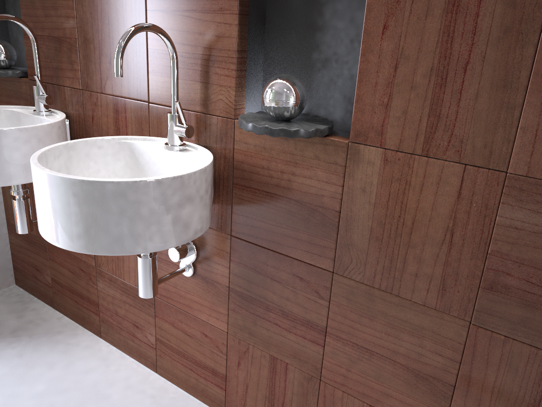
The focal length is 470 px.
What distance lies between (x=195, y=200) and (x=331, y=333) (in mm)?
472

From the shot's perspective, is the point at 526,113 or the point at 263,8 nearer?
the point at 526,113

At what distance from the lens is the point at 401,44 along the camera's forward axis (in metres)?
0.90

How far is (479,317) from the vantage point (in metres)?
0.94

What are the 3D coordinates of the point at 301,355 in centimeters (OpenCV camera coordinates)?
(8, 40, 124)

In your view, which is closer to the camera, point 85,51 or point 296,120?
point 296,120

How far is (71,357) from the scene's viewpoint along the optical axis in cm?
172

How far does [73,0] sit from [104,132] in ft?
1.32

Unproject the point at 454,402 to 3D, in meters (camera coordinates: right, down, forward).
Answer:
(0.40, 0.43, 1.02)

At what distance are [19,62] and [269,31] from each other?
4.04ft

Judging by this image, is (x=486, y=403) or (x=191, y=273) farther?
(x=191, y=273)

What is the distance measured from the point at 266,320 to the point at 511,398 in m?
0.61

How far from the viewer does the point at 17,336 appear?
1.82 metres

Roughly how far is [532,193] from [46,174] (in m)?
0.93

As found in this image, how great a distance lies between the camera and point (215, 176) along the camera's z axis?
1.26 m

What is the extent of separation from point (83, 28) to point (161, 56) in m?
0.35

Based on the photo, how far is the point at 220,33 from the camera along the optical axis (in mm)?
1135

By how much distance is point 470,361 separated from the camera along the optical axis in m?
0.97

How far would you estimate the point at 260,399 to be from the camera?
138 cm

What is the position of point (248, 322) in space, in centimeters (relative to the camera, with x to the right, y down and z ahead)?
(-6, 34, 133)

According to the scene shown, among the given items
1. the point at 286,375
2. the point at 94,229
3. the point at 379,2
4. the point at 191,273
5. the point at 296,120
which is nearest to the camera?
the point at 379,2

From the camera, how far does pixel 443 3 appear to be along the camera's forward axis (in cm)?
84

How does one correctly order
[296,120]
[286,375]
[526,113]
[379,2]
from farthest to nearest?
[286,375] > [296,120] > [379,2] > [526,113]
